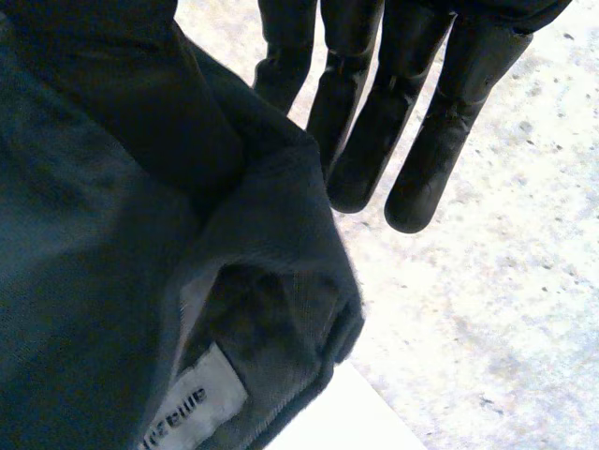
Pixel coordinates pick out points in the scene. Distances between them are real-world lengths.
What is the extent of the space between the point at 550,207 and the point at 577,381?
0.694 ft

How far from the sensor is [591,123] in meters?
0.45

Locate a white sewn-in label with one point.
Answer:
(192, 406)

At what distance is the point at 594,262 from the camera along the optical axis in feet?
1.44

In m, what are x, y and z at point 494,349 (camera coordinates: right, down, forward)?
(0.259, 0.166, 0.477)

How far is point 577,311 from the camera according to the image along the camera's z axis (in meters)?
0.44

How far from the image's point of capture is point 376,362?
535 millimetres

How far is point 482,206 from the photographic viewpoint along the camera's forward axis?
1.607 ft

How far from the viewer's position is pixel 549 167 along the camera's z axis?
46.1cm

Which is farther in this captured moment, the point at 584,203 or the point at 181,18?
the point at 181,18

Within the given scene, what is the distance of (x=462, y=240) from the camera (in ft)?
1.63

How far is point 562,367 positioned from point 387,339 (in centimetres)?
21.1

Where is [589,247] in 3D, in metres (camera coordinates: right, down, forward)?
(0.354, 0.030, 0.441)

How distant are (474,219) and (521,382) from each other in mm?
214

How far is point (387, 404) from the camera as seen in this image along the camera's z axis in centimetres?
52.5

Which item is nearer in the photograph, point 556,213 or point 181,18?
point 556,213

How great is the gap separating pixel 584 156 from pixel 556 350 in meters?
0.24
